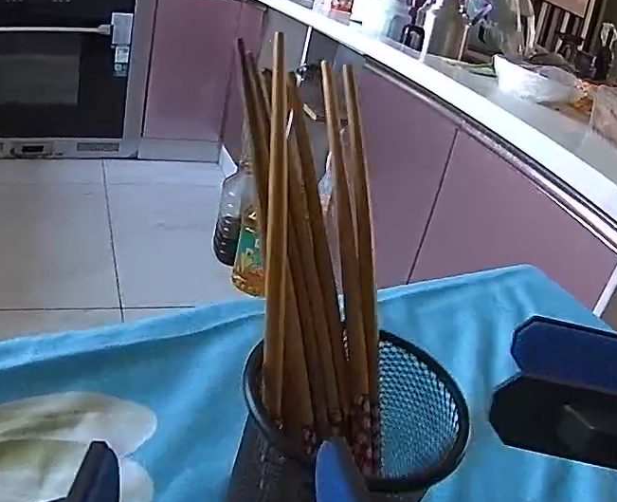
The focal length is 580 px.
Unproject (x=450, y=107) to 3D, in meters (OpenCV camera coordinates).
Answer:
(0.263, -0.261, 1.025)

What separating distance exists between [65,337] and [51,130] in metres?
2.14

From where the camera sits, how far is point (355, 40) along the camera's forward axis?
4.352 ft

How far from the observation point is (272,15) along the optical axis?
1.96 meters

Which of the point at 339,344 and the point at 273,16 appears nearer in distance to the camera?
the point at 339,344

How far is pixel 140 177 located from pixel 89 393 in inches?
80.91

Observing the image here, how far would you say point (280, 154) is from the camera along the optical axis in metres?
0.23

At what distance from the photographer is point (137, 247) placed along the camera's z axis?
180.8cm

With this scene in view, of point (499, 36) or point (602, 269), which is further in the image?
point (499, 36)

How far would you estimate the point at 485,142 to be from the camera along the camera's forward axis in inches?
36.92

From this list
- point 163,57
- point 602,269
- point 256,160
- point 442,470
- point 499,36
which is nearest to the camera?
point 442,470

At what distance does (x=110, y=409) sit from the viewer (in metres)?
0.29

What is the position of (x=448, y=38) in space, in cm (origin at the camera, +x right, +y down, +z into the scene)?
(34.2, -50.1, 129.5)

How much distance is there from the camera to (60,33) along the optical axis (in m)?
1.99

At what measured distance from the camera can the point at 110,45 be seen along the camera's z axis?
207.9 cm

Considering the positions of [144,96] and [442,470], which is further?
[144,96]

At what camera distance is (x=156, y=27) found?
2.11 meters

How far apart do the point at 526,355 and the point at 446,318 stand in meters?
0.28

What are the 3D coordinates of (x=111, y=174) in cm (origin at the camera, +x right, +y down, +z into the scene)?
(-77.5, -31.6, 222.4)

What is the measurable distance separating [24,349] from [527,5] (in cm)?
173.2

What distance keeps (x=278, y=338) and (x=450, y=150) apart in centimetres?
88.2

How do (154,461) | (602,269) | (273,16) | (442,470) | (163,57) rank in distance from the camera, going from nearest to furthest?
1. (442,470)
2. (154,461)
3. (602,269)
4. (273,16)
5. (163,57)

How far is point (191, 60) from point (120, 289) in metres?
1.09
